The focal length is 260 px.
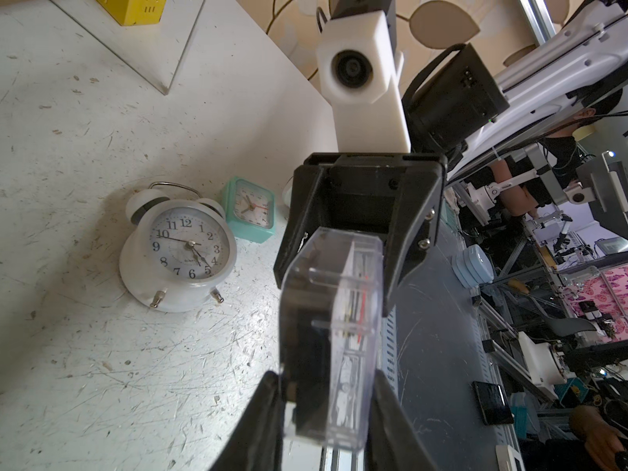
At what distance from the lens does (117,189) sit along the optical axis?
0.816ft

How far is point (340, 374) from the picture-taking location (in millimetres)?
72

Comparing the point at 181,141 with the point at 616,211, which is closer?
the point at 181,141

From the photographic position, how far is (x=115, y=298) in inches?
8.45

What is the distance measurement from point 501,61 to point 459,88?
0.581 m

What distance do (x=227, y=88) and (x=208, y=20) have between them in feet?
0.471

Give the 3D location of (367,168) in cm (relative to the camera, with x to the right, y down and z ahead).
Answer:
(3.4, -3.9, 16.2)

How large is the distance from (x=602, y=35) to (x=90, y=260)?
491 millimetres

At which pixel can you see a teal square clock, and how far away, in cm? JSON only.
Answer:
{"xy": [251, 207], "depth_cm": 30.9}

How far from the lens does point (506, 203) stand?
52.37 inches

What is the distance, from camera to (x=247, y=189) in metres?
0.315

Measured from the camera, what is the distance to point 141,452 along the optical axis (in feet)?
0.614

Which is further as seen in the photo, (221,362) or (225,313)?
(225,313)

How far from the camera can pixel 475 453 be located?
44.3 cm

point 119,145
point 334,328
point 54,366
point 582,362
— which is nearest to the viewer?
point 334,328

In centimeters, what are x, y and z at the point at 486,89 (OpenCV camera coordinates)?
(12.3, -9.8, 18.3)

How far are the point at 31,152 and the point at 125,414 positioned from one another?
206mm

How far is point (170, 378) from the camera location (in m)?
0.216
